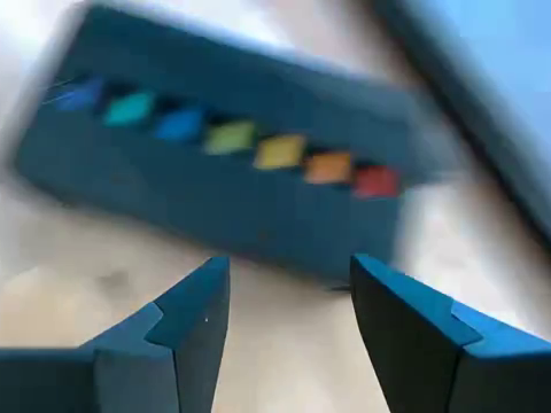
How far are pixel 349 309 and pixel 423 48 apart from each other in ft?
0.521

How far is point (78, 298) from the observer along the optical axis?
0.559 ft

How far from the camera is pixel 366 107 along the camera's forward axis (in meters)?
0.185

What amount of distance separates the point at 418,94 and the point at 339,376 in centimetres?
16.3

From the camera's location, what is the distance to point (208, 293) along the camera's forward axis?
7.7 centimetres

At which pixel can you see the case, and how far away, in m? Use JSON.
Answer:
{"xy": [225, 172], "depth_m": 0.169}

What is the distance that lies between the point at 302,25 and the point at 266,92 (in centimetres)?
7.5

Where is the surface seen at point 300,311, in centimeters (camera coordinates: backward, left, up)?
(-18.4, -1.2, -5.2)

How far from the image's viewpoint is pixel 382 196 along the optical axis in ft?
0.579

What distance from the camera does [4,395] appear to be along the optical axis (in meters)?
0.034

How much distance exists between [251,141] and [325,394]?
12.4 cm

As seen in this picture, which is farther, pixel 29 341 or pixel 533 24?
pixel 533 24

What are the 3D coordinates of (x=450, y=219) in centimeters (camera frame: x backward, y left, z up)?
(-20.7, -9.6, -0.7)

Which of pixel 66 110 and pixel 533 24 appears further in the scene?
pixel 533 24

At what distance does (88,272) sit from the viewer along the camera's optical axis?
0.174 m

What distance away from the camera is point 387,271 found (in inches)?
3.60

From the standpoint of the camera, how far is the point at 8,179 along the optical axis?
17.9cm

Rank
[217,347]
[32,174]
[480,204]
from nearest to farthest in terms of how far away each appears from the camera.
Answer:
[217,347] → [32,174] → [480,204]
